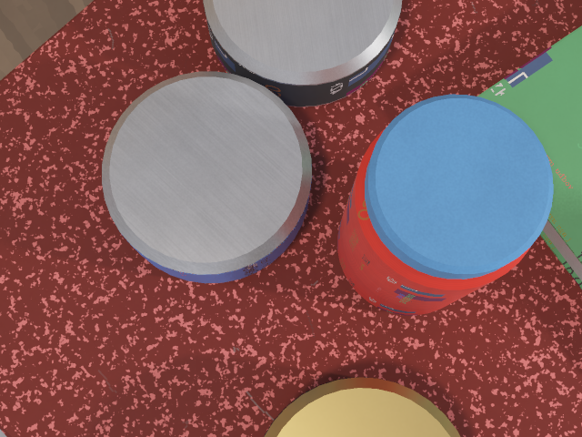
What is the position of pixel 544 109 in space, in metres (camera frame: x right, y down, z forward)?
(0.108, -0.047, 0.349)

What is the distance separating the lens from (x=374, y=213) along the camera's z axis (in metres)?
0.245

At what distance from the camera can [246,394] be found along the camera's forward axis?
342 mm

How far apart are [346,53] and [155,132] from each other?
0.278 feet

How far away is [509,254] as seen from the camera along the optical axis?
24.0 cm

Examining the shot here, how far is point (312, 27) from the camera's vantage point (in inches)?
13.33

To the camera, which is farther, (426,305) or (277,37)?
(277,37)

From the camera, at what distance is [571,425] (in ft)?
1.117

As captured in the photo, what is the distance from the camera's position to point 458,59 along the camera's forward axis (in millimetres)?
374

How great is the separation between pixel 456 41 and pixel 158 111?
14.3 centimetres

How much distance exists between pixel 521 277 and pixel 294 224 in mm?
105

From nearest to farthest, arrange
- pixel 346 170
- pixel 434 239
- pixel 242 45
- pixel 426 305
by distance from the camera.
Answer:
1. pixel 434 239
2. pixel 426 305
3. pixel 242 45
4. pixel 346 170

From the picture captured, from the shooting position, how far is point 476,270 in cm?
24.0

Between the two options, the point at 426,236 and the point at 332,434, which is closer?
the point at 426,236

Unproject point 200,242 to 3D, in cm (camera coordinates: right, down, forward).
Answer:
(-3.5, 0.9, 31.9)

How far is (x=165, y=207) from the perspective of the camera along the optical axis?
0.322 meters

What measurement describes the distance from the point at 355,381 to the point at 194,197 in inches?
3.74
